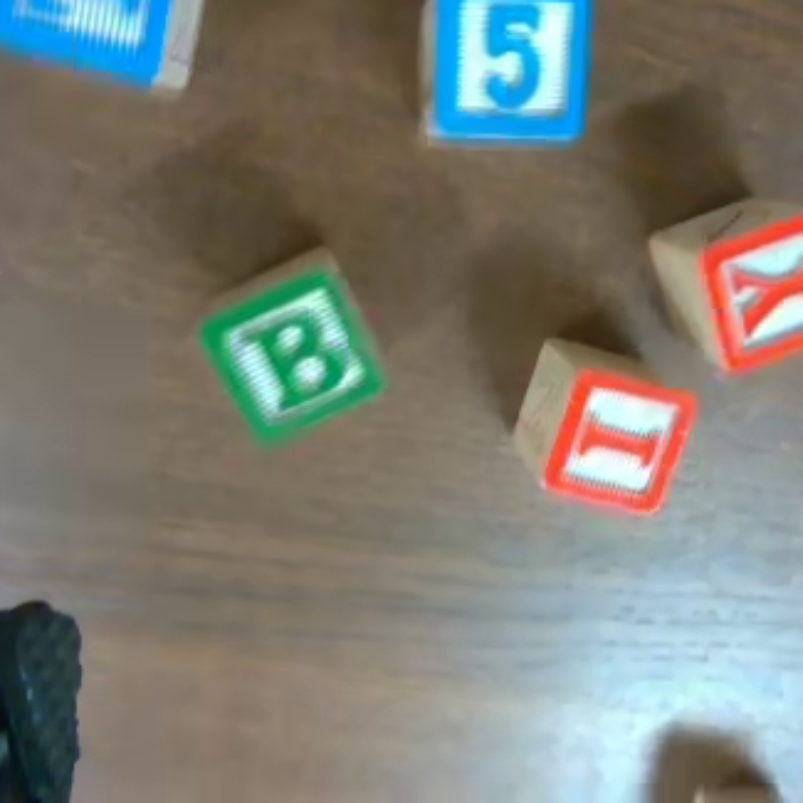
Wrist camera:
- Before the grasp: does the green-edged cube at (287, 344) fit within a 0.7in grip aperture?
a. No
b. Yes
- a. No
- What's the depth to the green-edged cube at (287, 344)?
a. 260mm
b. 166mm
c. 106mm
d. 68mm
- b. 166mm
